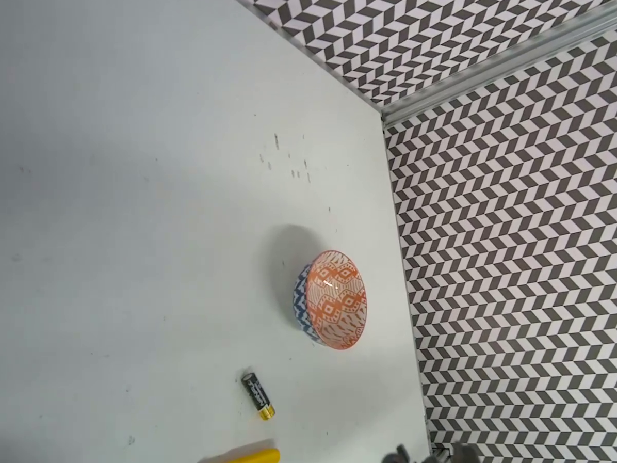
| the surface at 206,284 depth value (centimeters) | 39.8 |
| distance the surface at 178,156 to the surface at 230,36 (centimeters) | 21.0 |
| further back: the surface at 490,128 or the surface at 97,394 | surface at 490,128 |
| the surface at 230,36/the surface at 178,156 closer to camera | surface at 178,156 |
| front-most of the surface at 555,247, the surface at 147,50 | surface at 147,50 |
